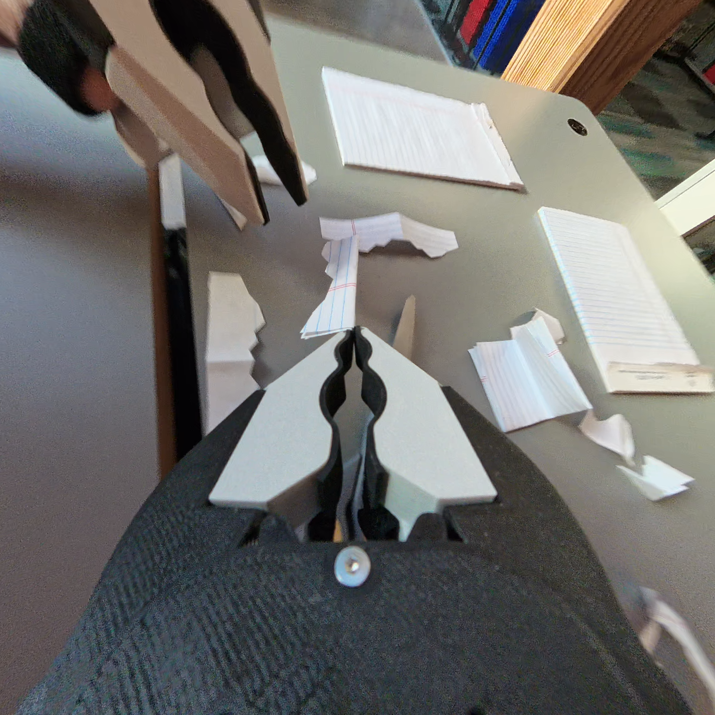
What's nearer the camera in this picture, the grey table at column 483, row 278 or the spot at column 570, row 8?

the grey table at column 483, row 278

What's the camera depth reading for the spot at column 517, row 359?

roughly 23.5 cm

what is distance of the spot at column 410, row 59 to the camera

roughly 36.6 cm

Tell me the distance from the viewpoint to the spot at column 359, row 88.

roughly 30.9 cm

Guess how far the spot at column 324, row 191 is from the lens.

roughly 24.6 cm

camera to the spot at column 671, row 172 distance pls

roughly 322.1 cm

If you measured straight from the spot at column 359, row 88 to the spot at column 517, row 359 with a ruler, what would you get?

roughly 31.3 cm

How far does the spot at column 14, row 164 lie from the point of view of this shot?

roughly 18.1 cm

